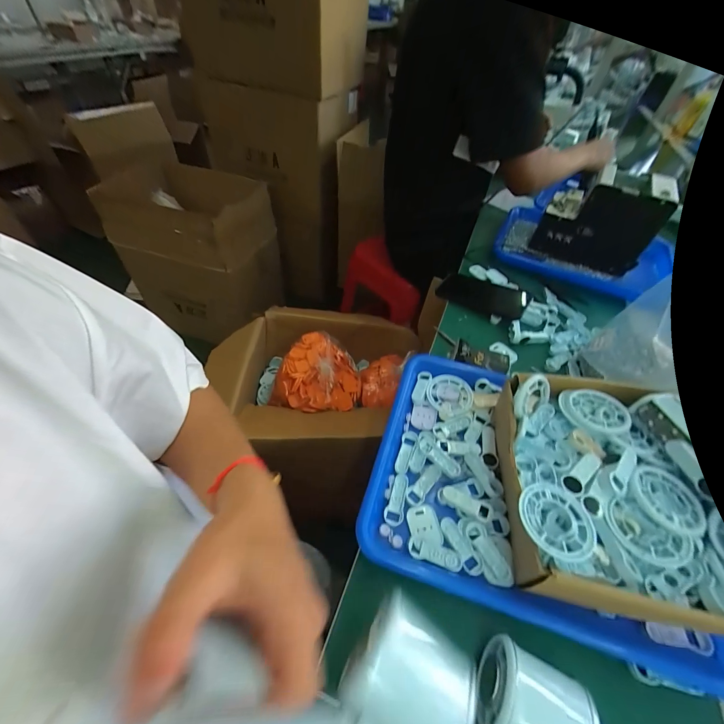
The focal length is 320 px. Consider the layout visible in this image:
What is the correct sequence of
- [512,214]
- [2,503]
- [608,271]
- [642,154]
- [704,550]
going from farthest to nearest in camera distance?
1. [642,154]
2. [512,214]
3. [608,271]
4. [704,550]
5. [2,503]

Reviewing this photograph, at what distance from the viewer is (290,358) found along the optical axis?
0.720 metres

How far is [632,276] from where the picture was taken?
575 millimetres

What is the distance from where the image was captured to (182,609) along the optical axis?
126mm

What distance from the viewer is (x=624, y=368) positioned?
0.390m

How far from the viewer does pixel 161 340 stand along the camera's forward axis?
0.883ft

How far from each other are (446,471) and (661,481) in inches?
7.17

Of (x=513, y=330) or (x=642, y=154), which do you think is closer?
(x=513, y=330)

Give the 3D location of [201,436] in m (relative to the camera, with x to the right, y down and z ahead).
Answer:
(-0.135, 0.063, 0.266)

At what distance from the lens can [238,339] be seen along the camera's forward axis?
2.667 ft

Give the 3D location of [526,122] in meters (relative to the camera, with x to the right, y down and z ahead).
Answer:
(0.386, -0.563, 0.742)

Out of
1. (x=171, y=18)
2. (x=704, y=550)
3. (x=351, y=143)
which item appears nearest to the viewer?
(x=704, y=550)

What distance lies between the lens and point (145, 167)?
1.429m

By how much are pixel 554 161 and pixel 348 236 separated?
130.3 cm

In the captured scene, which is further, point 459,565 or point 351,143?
point 351,143

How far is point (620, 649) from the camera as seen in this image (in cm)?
24.3

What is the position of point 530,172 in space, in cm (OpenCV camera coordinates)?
(32.0, -36.0, 60.0)

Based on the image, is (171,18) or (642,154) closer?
(642,154)

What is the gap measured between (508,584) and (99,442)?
334 mm

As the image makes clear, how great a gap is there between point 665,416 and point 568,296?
1.073 ft

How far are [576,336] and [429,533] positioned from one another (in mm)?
373

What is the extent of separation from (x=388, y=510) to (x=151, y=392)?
23.8 centimetres

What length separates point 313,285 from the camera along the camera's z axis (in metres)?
1.552
